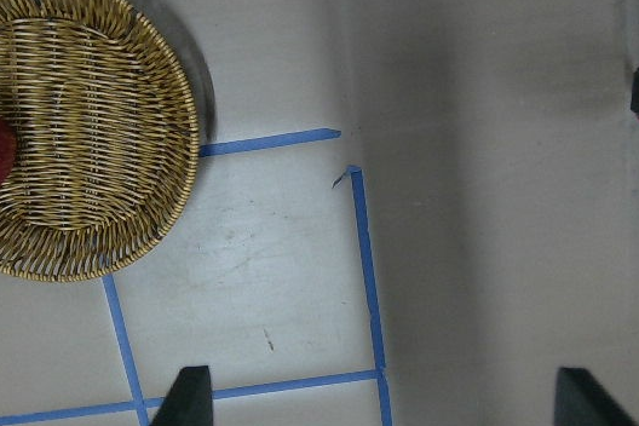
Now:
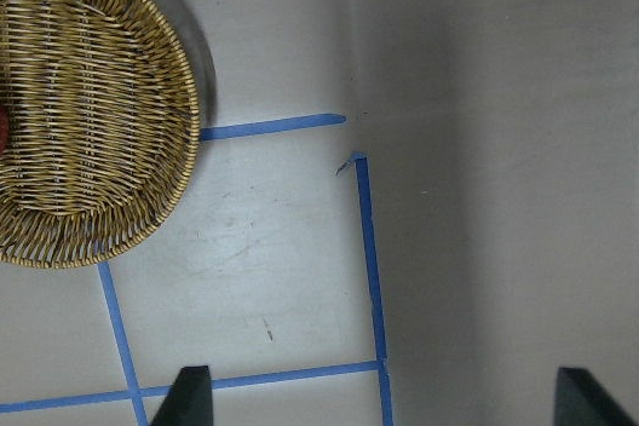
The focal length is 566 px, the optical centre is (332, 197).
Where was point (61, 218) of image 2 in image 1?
[67, 233]
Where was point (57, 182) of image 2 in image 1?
[63, 198]
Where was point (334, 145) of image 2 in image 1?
[330, 159]
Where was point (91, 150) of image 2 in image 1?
[95, 167]
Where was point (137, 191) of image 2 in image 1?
[140, 206]
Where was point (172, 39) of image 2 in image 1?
[172, 60]
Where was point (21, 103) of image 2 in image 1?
[28, 123]
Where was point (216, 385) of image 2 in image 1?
[218, 394]
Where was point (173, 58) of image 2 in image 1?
[173, 78]
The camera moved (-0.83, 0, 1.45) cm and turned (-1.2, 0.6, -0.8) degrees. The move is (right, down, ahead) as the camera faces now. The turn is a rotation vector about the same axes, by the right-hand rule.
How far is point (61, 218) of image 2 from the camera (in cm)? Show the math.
In image 1: (67, 233)
Lens distortion: small
Corrected for the turn = (67, 233) rotated by (1.2, -0.6, 0.8) degrees = (60, 218)
Disparity in x = 60 − 61 = -1 px, too small to triangulate
Depth ≈ 48.2 cm
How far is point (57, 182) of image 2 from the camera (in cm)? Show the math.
In image 1: (63, 198)
Lens distortion: small
Corrected for the turn = (63, 198) rotated by (1.2, -0.6, 0.8) degrees = (56, 182)
Disparity in x = 56 − 57 = -1 px, too small to triangulate
Depth ≈ 47.6 cm
